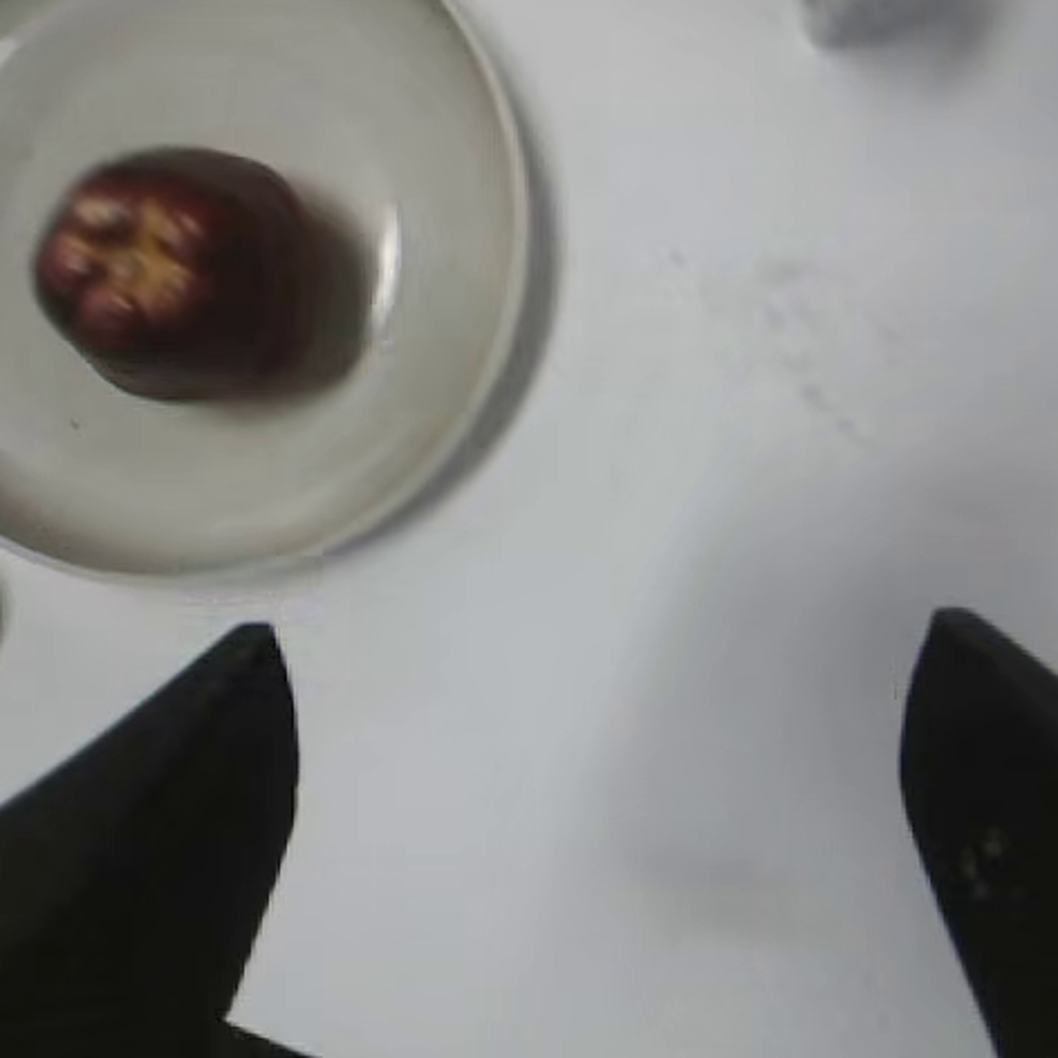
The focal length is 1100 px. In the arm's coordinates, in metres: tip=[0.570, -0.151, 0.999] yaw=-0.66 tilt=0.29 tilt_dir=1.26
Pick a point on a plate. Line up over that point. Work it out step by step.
Plate: at (453, 187)
Where the gripper would land: (662, 458)
Offset right in the image ~ -0.063 m
Offset up in the image ~ 0.080 m
Image right, in the arm's axes = (cos(yaw), sin(yaw)) = (cos(-0.66), sin(-0.66)) = (0.790, -0.613)
Image up, in the arm's axes = (-sin(yaw), cos(yaw)) = (0.613, 0.790)
Move = offset right * image right + offset up * image up = -0.063 * (0.790, -0.613) + 0.080 * (0.613, 0.790) = (-0.001, 0.102) m
New position = tip + move = (0.570, -0.151) + (-0.001, 0.102) = (0.569, -0.049) m
Distance to move = sqrt((-0.001)**2 + 0.102**2) = 0.102 m
Already lined up (within 0.02 m)? 0.102 >= 0.02, so no
